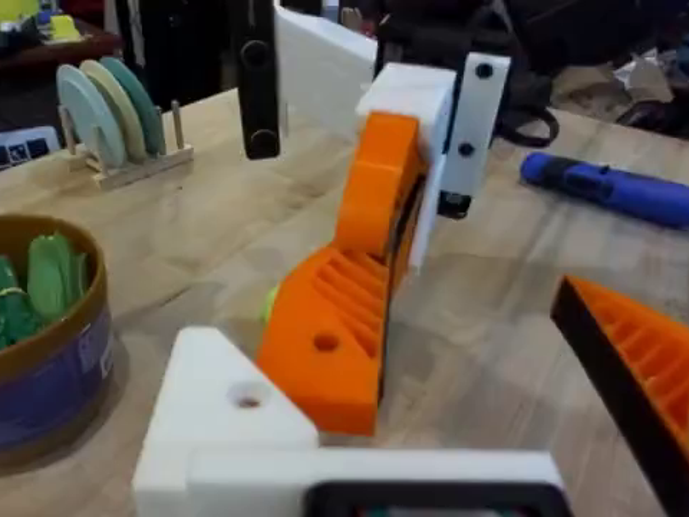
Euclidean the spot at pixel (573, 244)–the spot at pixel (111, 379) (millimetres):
459
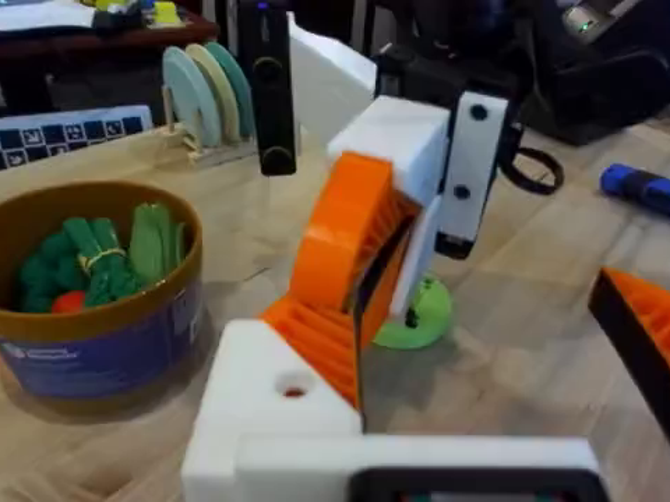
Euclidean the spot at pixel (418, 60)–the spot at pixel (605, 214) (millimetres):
469
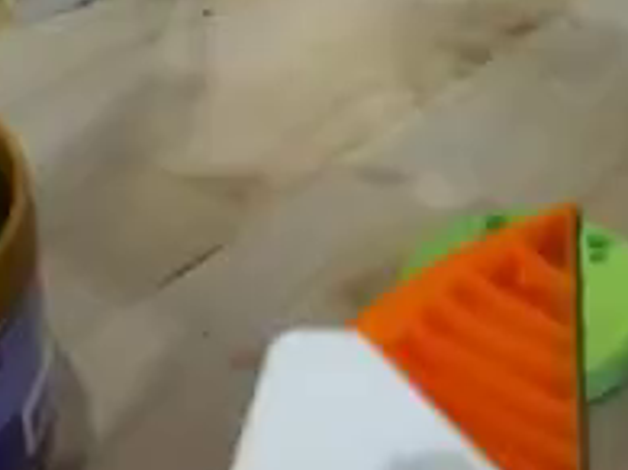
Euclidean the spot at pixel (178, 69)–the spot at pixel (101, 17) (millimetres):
64
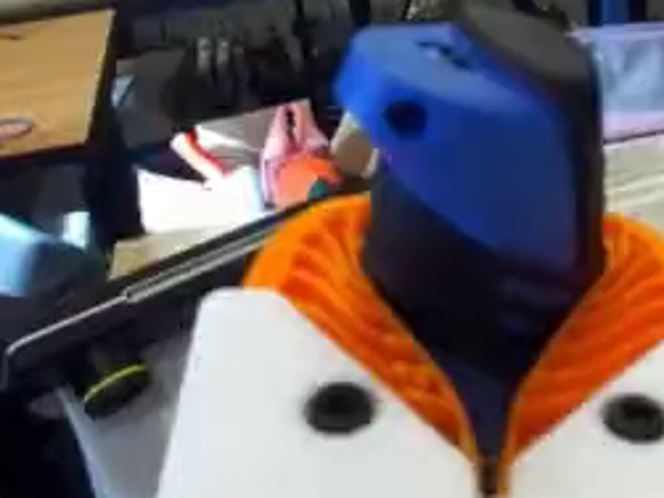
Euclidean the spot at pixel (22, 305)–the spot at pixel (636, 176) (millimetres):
536
